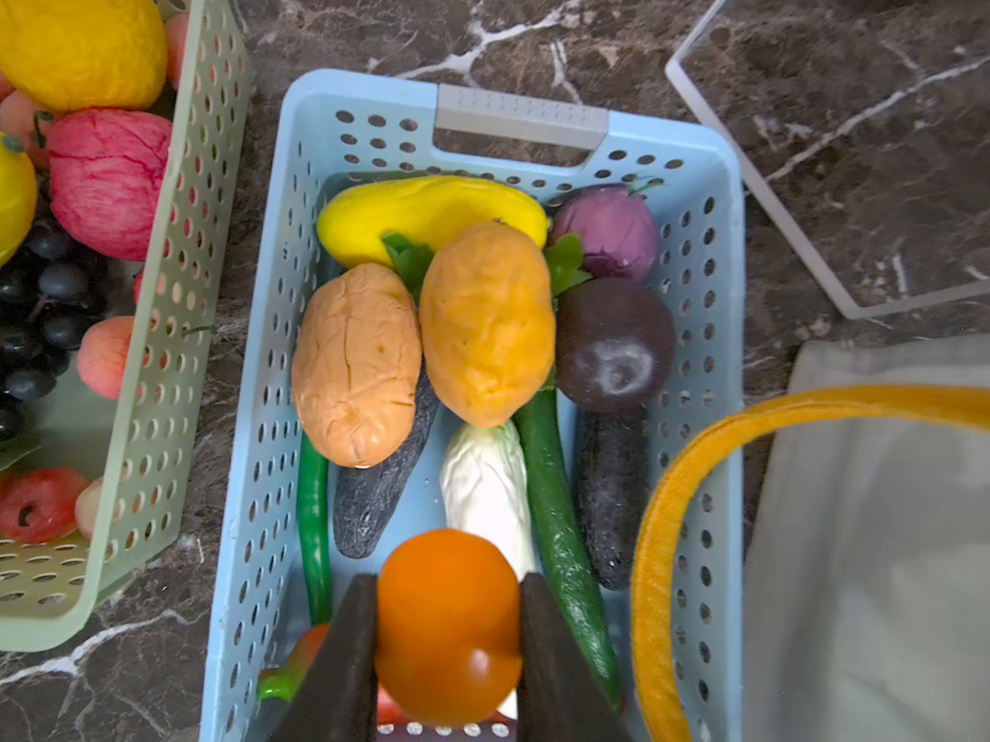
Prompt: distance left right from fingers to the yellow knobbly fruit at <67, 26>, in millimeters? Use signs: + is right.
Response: -153

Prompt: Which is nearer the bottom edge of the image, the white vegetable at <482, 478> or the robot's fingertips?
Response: the robot's fingertips

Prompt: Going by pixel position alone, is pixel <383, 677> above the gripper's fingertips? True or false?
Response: false

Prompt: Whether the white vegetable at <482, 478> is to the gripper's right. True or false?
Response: true

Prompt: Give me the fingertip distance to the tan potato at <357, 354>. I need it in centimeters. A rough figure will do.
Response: 11

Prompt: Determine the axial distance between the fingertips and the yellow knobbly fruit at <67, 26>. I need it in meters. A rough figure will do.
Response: 0.16

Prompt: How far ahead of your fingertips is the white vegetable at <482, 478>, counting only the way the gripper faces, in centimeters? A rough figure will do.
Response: 10

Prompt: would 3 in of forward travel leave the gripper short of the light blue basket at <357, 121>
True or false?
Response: true

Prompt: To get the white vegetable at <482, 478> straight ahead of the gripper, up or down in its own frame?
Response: down

